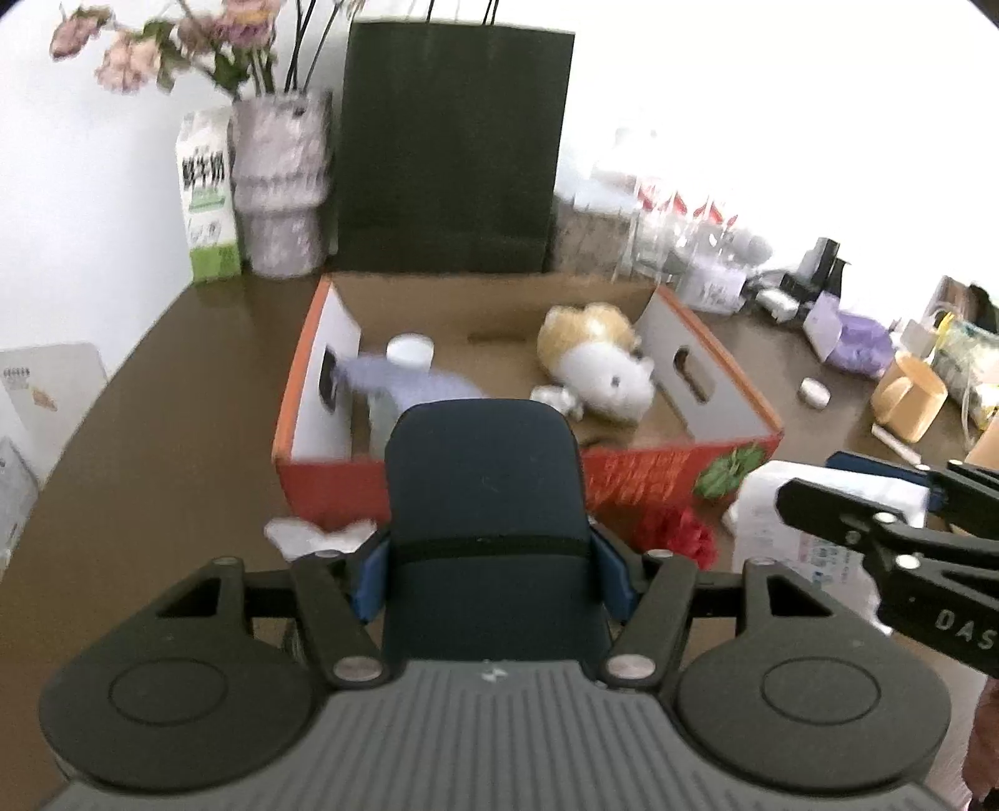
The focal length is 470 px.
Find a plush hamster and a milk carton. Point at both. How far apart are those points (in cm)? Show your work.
Plush hamster: pixel (584, 347), depth ≈ 37.4 cm
Milk carton: pixel (203, 141), depth ≈ 41.6 cm
Difference in the image plane ≈ 51.9 cm
Depth difference = 41.6 - 37.4 = 4.2 cm
Total distance = sqrt(difference in the image plane^2 + depth difference^2) = sqrt(51.9^2 + 4.2^2) = 52.1 cm
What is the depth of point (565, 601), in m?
0.12
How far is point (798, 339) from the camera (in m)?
0.58
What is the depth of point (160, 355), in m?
0.40
